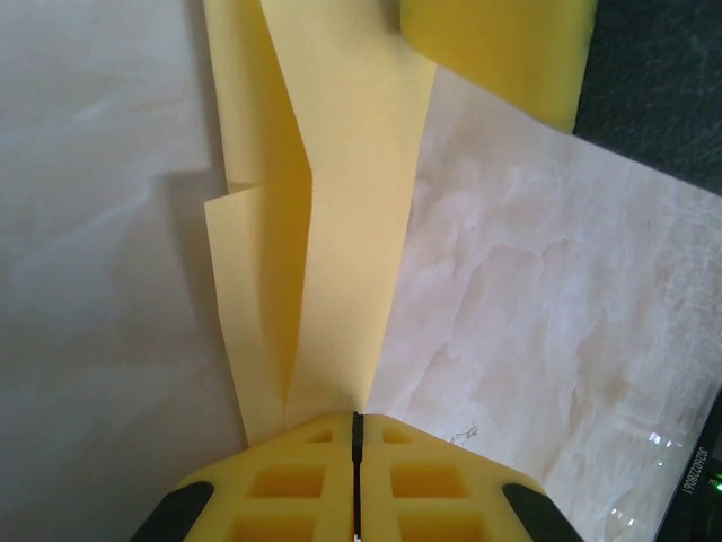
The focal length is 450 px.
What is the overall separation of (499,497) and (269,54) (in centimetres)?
7.2

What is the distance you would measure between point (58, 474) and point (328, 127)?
2.62 inches

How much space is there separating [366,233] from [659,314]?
8.54 inches

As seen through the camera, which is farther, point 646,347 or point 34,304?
point 646,347

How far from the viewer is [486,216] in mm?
120

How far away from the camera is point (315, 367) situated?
0.274 feet

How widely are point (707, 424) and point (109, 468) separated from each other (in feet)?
1.385

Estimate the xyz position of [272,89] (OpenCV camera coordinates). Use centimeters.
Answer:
(-1.3, -2.9, 6.9)

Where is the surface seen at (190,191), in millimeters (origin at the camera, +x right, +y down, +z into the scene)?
(-25, -13, 69)

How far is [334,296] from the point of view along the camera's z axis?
0.083m

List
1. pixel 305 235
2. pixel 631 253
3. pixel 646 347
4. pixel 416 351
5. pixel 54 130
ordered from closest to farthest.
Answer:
pixel 54 130
pixel 305 235
pixel 416 351
pixel 631 253
pixel 646 347

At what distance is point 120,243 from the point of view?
0.063m

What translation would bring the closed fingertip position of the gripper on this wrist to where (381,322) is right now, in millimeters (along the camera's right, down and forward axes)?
(5, -24, 0)

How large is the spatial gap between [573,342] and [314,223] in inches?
5.12

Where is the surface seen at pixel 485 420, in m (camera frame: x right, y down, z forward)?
(0.039, 0.043, 0.132)

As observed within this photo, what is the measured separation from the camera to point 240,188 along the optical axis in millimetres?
71

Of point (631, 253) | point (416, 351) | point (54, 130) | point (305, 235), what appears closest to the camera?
point (54, 130)

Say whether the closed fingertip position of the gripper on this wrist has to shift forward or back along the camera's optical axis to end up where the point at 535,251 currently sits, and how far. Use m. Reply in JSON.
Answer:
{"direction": "forward", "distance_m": 0.045}

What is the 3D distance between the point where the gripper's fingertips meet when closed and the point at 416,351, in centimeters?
2.6

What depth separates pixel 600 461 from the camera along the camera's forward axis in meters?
0.199

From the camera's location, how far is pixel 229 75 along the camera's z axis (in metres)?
0.067

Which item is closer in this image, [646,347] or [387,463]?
[387,463]

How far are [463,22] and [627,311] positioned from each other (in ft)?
0.595

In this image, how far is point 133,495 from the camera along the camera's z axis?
0.224 ft

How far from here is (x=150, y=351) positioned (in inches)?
2.66

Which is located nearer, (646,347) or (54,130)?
(54,130)

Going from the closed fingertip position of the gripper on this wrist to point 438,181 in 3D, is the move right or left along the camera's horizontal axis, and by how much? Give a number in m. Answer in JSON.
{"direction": "right", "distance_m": 0.019}
